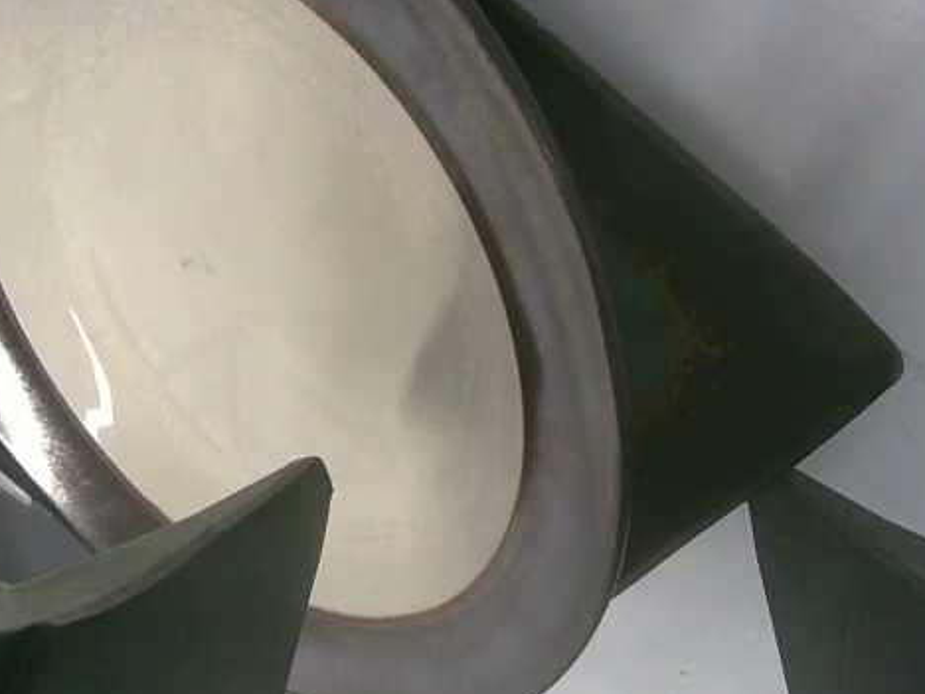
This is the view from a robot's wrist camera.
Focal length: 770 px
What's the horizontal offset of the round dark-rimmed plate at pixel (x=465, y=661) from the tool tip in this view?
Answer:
0.016 meters to the left
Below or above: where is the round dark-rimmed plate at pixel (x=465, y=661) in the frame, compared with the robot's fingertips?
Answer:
below
